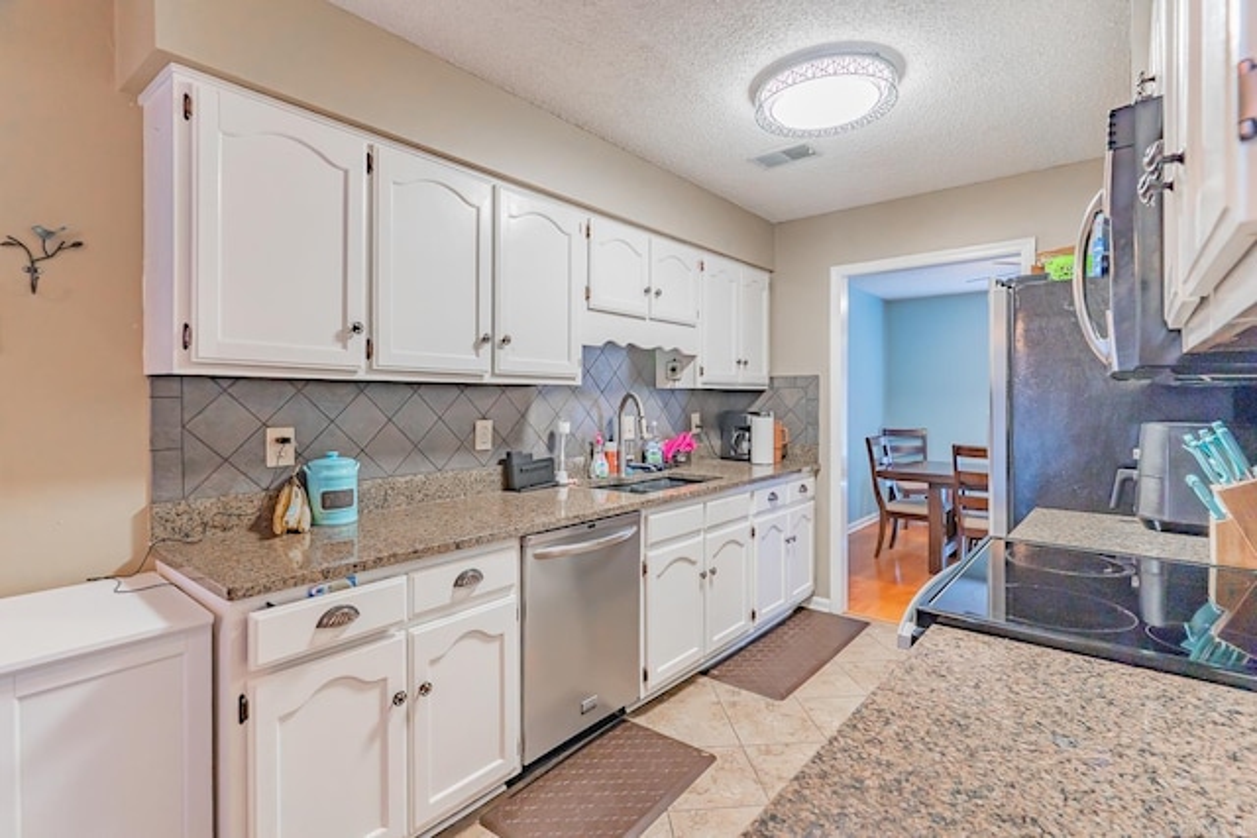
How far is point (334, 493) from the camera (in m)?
1.817
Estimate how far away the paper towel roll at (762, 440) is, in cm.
346.7
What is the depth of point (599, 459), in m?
2.883
